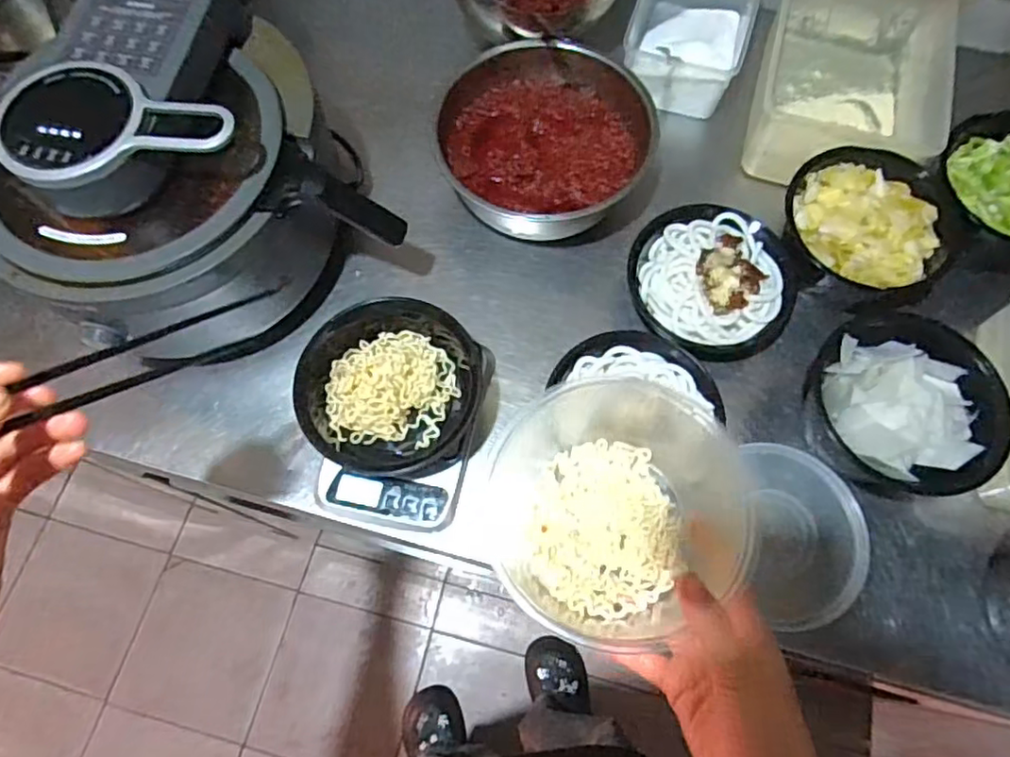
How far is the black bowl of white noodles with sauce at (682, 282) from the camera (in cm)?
65.9
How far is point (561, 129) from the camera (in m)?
0.675
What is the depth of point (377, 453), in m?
0.579
